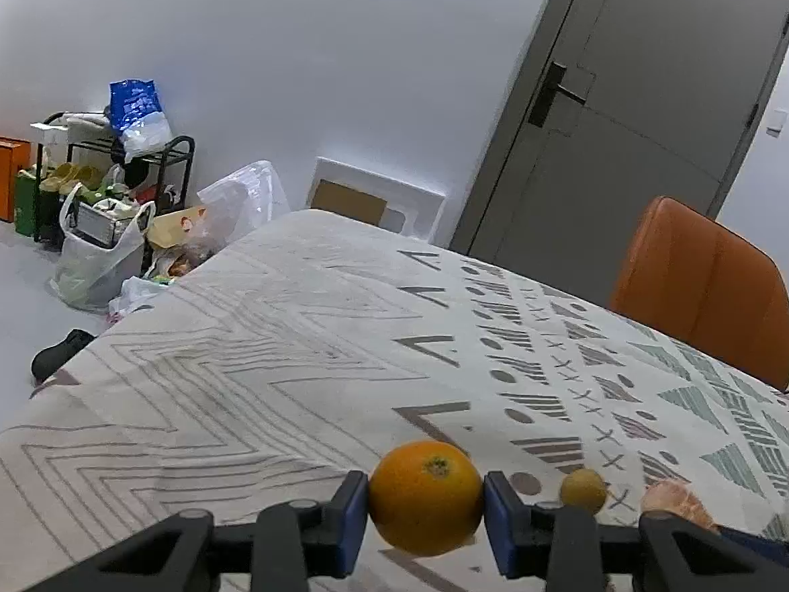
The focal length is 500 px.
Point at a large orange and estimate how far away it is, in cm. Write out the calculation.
Pixel: (424, 486)
Edges: (425, 441), (425, 556)
Size in pixels = 556 - 441 = 115 px
Actual size ≈ 3.2 cm
Distance = focal length * actual size / size in pixels = 500 * 3.2 / 115 = 13.9 cm
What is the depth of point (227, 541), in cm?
8.9
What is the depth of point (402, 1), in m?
1.31
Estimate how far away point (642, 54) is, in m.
1.35
